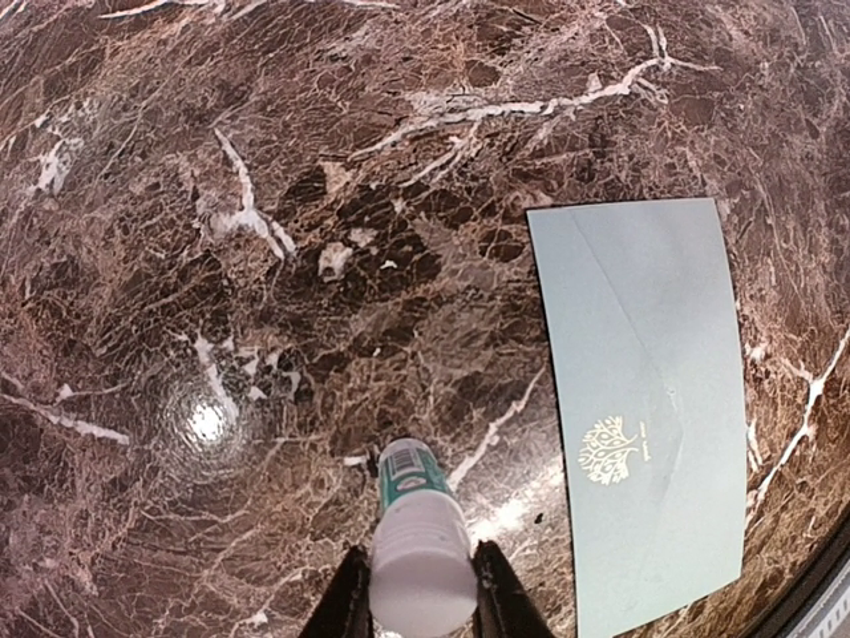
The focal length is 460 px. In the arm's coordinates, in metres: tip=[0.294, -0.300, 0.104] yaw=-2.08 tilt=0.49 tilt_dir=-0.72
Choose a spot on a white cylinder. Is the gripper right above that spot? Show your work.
White cylinder: at (423, 585)
Spot straight below the gripper: (424, 563)
Error right in the image ≈ -0.002 m
Error up in the image ≈ 0.001 m
Image right, in the arm's axes = (cos(yaw), sin(yaw)) = (cos(-2.08), sin(-2.08)) = (-0.487, -0.873)
Image up, in the arm's axes = (-sin(yaw), cos(yaw)) = (0.873, -0.487)
Move = error right · image right + error up · image up = -0.002 · (-0.487, -0.873) + 0.001 · (0.873, -0.487) = (0.002, 0.001) m
New position = tip + move = (0.294, -0.300) + (0.002, 0.001) = (0.296, -0.299) m
Length of the move = √(0.002² + 0.001²) = 0.002 m
Lined up (within 0.02 m)? 0.002 < 0.02, so yes
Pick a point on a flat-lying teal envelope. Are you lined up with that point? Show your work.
Flat-lying teal envelope: at (639, 299)
Spot straight below the gripper: (424, 563)
Error right in the image ≈ 0.110 m
Error up in the image ≈ 0.068 m
Image right, in the arm's axes = (cos(yaw), sin(yaw)) = (cos(-2.08), sin(-2.08)) = (-0.487, -0.873)
Image up, in the arm's axes = (-sin(yaw), cos(yaw)) = (0.873, -0.487)
Move = error right · image right + error up · image up = 0.110 · (-0.487, -0.873) + 0.068 · (0.873, -0.487) = (0.006, -0.129) m
New position = tip + move = (0.294, -0.300) + (0.006, -0.129) = (0.300, -0.429) m
Length of the move = √(0.006² + (-0.129)²) = 0.129 m
Lined up (within 0.02 m)? 0.129 ≥ 0.02, so no
